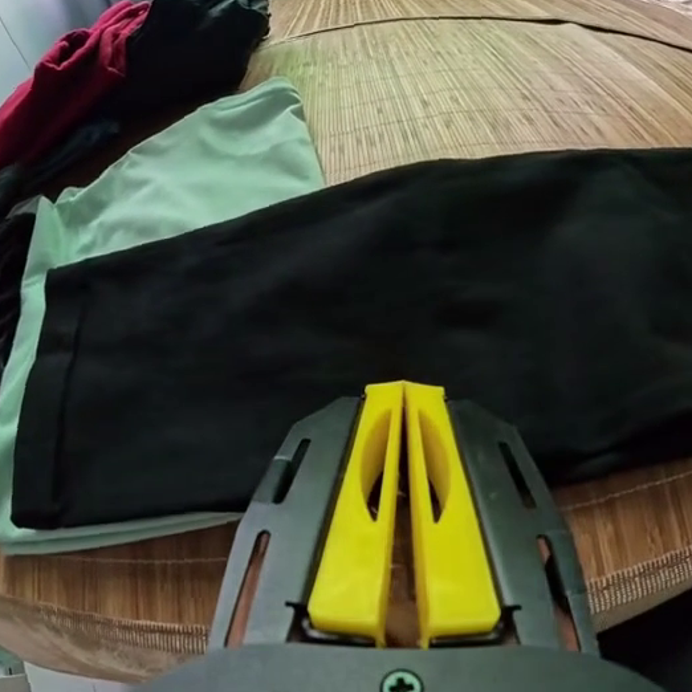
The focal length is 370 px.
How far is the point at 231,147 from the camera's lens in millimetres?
373

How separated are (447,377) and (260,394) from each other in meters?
0.100

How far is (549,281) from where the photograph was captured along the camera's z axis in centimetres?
20.3

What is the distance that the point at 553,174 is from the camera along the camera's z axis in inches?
9.38

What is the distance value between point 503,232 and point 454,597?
0.222m

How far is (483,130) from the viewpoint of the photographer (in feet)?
1.062

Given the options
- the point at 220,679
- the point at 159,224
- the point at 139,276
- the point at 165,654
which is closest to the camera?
the point at 220,679

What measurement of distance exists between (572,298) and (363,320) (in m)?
0.124

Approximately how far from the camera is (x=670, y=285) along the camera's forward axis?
0.185 m

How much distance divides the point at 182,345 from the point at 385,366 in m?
0.131

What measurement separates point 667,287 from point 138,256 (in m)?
0.390

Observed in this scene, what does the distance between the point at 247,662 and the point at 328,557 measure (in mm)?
27

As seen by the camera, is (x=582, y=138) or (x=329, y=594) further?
(x=582, y=138)

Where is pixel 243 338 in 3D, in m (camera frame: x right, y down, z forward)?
(-0.062, -0.005, 0.224)

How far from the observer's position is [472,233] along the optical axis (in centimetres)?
22.7

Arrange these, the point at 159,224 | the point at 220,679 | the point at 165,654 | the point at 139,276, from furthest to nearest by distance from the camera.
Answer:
the point at 159,224
the point at 139,276
the point at 165,654
the point at 220,679

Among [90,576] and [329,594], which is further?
[90,576]

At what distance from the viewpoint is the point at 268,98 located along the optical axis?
14.87 inches

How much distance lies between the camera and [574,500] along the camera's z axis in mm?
152

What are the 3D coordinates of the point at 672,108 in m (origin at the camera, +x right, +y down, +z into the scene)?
(0.419, -0.349, 0.327)

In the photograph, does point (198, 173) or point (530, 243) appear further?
point (198, 173)

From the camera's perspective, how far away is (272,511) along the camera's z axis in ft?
0.255

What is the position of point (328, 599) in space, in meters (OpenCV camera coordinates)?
(-0.005, 0.046, 0.059)
